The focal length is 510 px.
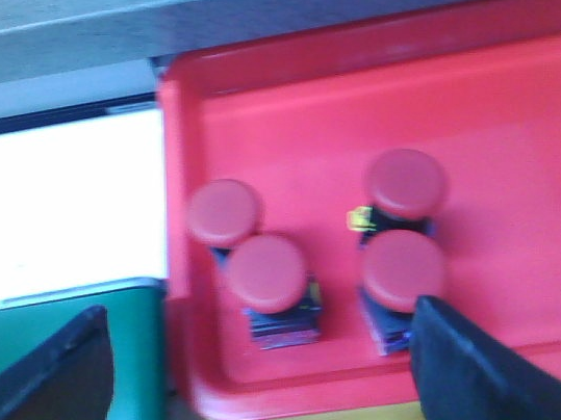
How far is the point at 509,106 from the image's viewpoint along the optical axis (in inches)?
14.17

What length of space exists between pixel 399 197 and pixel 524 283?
0.107 meters

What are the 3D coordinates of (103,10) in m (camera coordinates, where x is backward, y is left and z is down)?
(-0.307, 0.107, -0.121)

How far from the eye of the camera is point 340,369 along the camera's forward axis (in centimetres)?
28.1

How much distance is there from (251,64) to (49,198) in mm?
174

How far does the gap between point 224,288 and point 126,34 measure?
0.171m

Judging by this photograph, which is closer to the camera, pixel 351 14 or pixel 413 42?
pixel 351 14

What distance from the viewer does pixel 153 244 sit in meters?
0.336

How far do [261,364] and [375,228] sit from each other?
9.8 centimetres

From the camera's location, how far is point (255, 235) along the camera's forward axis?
24.7 cm

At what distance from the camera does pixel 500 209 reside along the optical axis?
0.322 meters

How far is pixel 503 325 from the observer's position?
0.941 ft

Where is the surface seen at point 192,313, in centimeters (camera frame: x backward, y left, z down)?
(-27.7, 4.8, 5.6)

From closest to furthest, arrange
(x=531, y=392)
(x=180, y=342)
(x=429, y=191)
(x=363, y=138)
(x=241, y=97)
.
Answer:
(x=531, y=392), (x=429, y=191), (x=180, y=342), (x=363, y=138), (x=241, y=97)

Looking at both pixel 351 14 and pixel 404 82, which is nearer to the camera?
pixel 351 14

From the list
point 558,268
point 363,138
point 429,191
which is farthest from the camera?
point 363,138

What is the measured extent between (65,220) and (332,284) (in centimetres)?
18.9

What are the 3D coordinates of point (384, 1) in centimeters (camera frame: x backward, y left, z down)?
(-32.7, -6.6, -13.2)

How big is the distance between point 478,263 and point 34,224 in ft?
0.950

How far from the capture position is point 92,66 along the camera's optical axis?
337 millimetres

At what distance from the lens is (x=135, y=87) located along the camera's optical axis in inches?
15.20

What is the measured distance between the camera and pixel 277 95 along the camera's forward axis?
0.384m

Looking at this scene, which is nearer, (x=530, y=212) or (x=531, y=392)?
(x=531, y=392)
